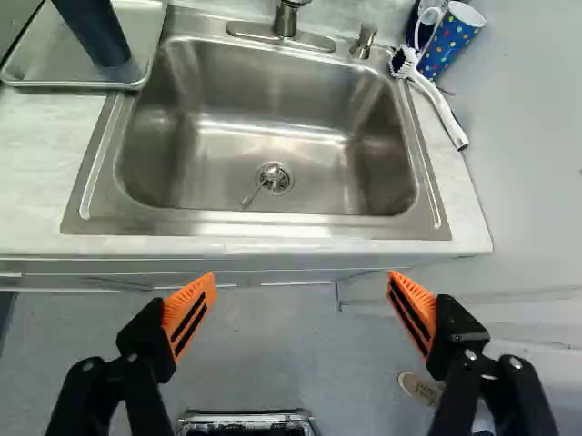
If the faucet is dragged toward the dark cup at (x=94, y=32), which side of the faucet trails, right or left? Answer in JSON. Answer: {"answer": "right"}
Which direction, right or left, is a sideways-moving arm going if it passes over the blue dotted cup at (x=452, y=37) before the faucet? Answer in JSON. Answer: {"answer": "left"}
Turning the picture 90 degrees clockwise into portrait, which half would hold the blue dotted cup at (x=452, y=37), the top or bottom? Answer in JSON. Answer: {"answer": "bottom"}
